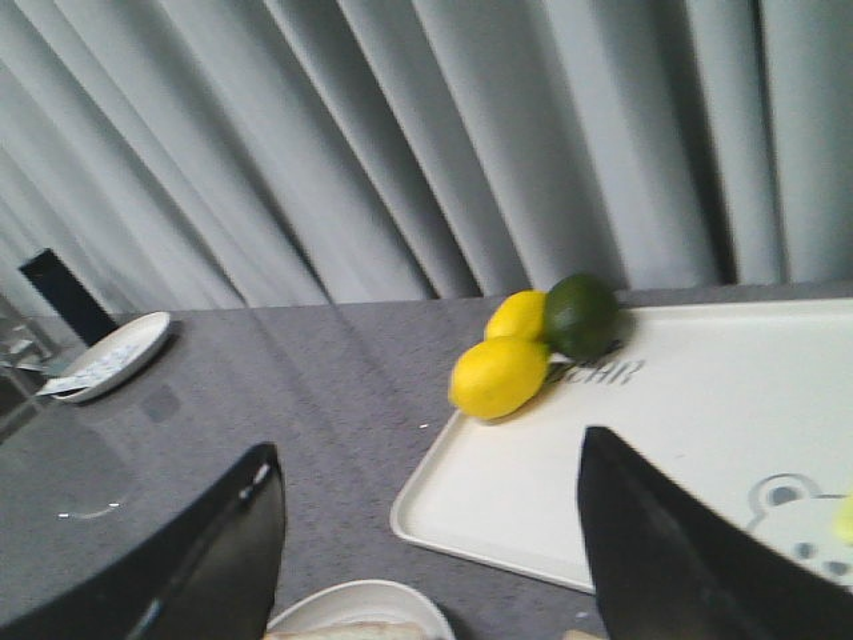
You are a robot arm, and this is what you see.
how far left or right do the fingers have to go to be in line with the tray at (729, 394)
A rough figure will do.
right by 22 cm
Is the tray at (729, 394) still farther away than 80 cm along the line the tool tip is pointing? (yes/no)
no
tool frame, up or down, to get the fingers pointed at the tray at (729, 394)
down
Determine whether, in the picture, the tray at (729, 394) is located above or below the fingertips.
above
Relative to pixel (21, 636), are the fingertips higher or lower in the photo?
higher
